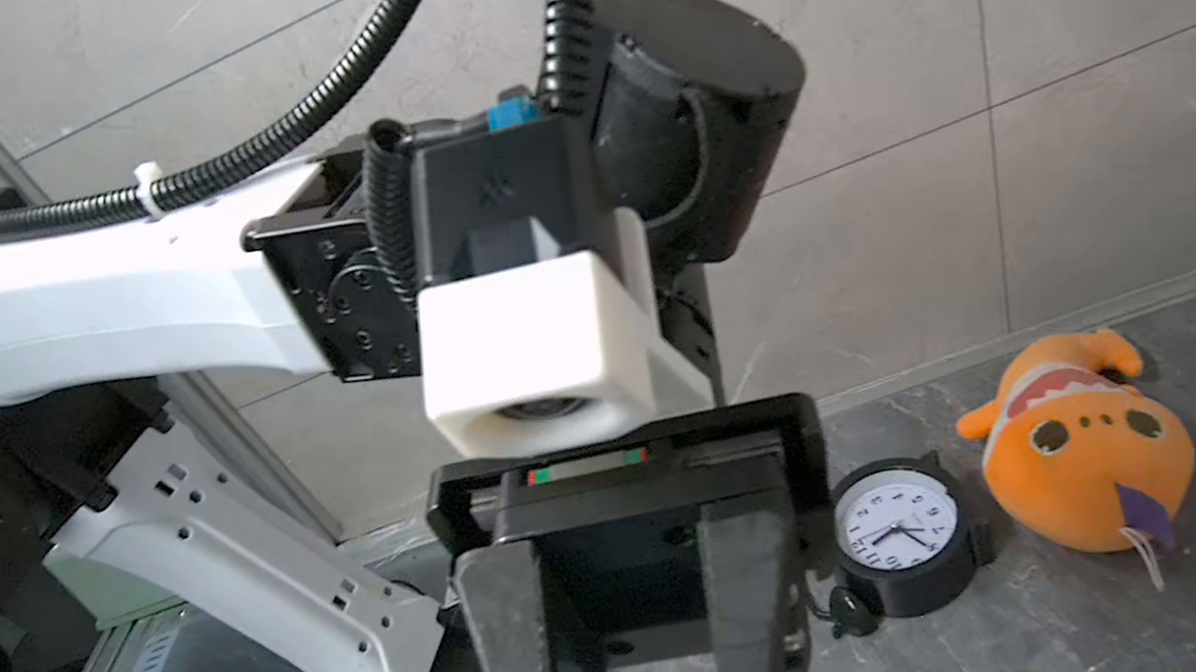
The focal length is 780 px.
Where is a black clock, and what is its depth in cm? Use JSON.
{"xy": [907, 525], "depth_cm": 54.6}
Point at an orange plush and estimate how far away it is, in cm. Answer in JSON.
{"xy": [1092, 458], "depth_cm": 46.6}
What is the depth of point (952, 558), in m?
0.513
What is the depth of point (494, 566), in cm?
17.9
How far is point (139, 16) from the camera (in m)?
0.538
